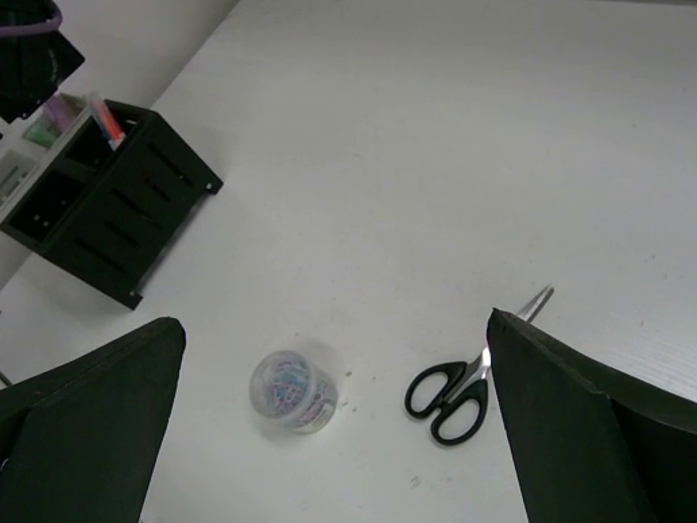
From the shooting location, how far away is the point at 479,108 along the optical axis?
22.40 inches

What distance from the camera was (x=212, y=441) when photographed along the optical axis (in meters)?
0.49

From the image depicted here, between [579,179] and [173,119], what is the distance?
56.7cm

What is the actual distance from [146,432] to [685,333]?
398 millimetres

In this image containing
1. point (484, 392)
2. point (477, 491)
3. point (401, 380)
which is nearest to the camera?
point (477, 491)

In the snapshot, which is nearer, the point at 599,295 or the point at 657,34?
the point at 599,295

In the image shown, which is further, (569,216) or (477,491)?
(569,216)

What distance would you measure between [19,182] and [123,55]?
0.26 meters

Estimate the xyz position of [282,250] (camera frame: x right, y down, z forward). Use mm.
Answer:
(-71, -12, 574)

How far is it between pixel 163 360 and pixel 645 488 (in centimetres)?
10.7

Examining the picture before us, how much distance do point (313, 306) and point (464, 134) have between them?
24.0cm

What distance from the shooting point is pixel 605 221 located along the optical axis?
0.45m

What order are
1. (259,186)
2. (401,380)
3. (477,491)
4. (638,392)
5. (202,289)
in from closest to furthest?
(638,392), (477,491), (401,380), (202,289), (259,186)

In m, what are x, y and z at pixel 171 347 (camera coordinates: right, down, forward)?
(-0.046, 0.022, 0.140)

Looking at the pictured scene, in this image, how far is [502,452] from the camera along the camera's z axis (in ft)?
1.30

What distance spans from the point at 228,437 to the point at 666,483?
0.47 meters

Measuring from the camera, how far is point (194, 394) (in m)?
0.53

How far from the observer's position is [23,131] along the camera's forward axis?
0.65 meters

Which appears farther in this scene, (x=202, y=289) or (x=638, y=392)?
(x=202, y=289)

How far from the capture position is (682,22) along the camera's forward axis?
523 millimetres

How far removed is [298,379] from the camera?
1.423 feet

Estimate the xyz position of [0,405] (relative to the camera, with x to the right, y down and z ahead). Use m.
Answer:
(-0.056, 0.023, 0.086)

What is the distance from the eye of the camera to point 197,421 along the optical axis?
51.0cm
